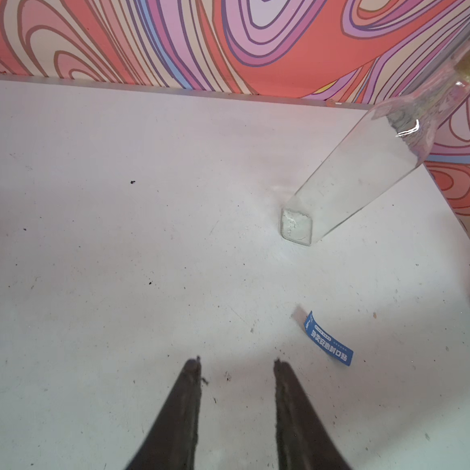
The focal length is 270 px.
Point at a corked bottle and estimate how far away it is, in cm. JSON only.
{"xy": [384, 148], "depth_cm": 24.4}
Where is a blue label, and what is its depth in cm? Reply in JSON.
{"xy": [333, 347], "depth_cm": 33.3}
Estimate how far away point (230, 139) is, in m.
0.439
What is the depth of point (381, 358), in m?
0.353
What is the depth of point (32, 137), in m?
0.328
